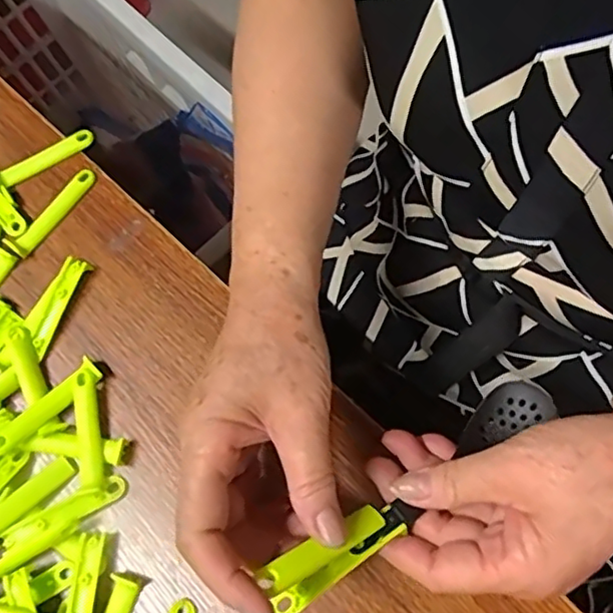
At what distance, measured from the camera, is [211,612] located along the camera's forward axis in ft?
1.121

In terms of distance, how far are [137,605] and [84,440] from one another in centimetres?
10.0

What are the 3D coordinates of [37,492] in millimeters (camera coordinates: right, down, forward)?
(-160, 111, 366)

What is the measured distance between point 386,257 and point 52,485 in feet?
0.910

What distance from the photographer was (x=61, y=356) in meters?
0.399

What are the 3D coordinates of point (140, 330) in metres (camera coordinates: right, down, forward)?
(-0.108, 0.015, 0.399)

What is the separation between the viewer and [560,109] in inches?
8.43

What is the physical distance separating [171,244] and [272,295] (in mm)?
141

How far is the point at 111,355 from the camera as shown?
39.7cm

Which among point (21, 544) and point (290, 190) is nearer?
point (290, 190)

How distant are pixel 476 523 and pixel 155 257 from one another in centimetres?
25.6

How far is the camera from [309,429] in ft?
0.926

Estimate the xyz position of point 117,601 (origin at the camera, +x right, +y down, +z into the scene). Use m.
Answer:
(-0.107, 0.166, 0.346)

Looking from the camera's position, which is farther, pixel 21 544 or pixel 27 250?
pixel 27 250

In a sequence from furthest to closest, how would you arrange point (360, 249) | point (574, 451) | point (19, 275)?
point (360, 249) > point (19, 275) > point (574, 451)

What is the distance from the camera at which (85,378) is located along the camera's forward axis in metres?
0.383

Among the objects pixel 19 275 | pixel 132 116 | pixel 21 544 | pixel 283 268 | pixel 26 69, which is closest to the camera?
pixel 283 268

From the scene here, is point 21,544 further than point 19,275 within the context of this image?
No

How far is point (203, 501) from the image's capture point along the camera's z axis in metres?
0.263

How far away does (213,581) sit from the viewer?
0.254 meters

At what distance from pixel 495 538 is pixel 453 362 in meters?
0.150

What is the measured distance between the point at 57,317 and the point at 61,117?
80.4 centimetres

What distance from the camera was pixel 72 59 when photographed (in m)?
1.044
